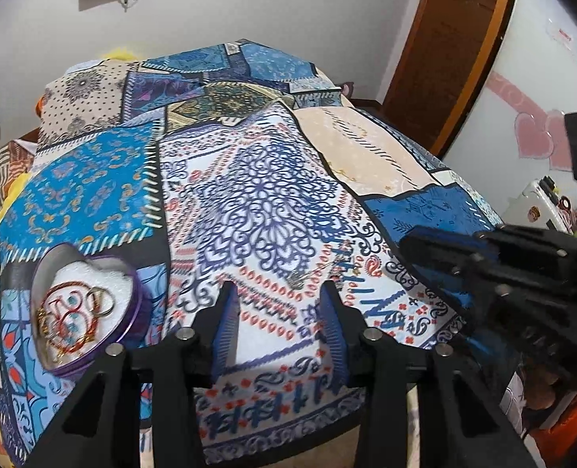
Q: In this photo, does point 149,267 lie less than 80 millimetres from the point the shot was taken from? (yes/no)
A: No.
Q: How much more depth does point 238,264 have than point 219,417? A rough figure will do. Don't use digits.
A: Fifty-six millimetres.
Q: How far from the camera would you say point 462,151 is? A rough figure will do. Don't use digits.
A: Nine hundred forty-four millimetres.
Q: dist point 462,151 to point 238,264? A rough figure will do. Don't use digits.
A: One thousand two hundred eighty-five millimetres.
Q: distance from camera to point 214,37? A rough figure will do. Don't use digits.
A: Nine hundred eighty-five millimetres.
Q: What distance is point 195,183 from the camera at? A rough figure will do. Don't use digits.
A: Two hundred seventeen millimetres.
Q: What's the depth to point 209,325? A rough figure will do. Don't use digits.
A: Eighty-five millimetres.
